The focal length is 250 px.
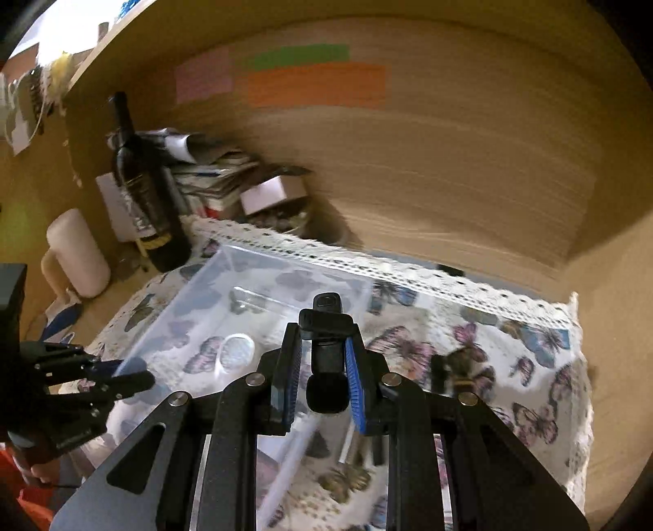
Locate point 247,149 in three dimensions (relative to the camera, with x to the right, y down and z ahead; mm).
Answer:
(-120, -203, 374)

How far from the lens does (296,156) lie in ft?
1.158

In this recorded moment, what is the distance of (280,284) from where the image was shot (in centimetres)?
31.5

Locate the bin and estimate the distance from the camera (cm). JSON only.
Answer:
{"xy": [261, 278], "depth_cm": 31.6}

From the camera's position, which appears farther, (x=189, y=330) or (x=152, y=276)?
(x=152, y=276)

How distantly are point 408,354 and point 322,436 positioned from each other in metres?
0.118

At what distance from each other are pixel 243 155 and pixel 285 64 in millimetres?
161

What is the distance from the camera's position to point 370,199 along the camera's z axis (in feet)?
1.156

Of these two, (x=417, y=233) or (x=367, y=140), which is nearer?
(x=367, y=140)

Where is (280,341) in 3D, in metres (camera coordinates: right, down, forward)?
(-0.041, 0.073, 0.256)

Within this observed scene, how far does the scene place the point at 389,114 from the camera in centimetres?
26.2

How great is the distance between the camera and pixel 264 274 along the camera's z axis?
1.040 feet

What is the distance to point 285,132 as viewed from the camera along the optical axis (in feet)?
1.095

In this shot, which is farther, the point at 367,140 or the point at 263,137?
the point at 263,137

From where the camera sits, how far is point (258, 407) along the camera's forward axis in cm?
7.1

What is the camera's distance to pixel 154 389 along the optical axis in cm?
19.8

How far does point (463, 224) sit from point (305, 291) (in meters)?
0.238
